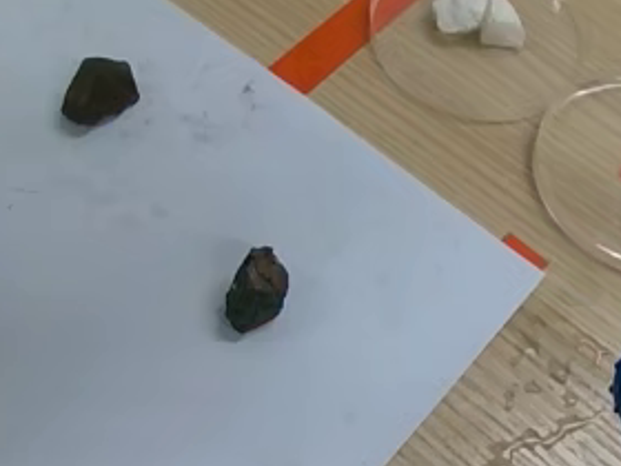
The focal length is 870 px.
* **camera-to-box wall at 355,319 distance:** Not in frame.
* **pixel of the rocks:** 103,92
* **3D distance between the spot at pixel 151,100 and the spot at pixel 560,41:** 6.9 inches.
